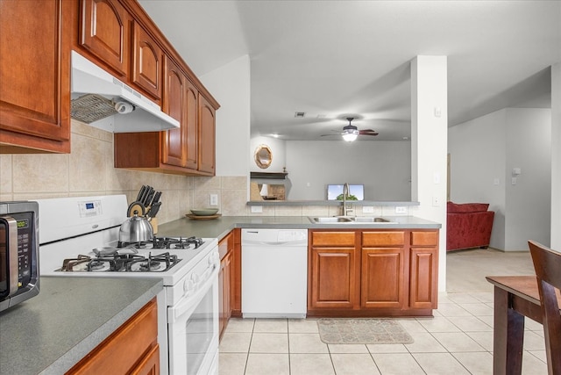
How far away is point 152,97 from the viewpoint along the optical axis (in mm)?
1790

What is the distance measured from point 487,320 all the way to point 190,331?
259cm

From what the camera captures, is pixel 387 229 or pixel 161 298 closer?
pixel 161 298

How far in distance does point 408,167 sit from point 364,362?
7778 millimetres

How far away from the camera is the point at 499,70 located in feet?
12.5

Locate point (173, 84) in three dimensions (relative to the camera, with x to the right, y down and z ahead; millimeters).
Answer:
(-710, -678, 2066)

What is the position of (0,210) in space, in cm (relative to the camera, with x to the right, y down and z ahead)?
(-69, 6, 77)

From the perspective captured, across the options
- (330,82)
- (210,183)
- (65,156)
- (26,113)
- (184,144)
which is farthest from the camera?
(330,82)

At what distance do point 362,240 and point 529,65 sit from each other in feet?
10.3

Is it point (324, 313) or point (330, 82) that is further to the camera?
point (330, 82)

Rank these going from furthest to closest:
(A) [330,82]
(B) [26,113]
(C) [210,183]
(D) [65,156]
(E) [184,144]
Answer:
1. (A) [330,82]
2. (C) [210,183]
3. (E) [184,144]
4. (D) [65,156]
5. (B) [26,113]

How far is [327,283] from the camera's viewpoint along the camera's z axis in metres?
2.61

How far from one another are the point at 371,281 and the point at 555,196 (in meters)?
2.81

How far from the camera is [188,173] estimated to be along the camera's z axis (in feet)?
8.75

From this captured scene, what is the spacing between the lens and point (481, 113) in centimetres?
594

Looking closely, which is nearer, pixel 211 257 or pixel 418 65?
pixel 211 257

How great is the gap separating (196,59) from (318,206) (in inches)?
72.9

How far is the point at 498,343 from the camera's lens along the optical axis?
1437 mm

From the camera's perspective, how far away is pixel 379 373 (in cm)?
192

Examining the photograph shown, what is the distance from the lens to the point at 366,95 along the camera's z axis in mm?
4691

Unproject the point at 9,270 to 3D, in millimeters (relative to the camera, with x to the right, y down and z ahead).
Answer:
(-676, 208, 779)

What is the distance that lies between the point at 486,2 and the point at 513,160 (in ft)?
13.3

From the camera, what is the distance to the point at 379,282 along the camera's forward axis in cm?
260
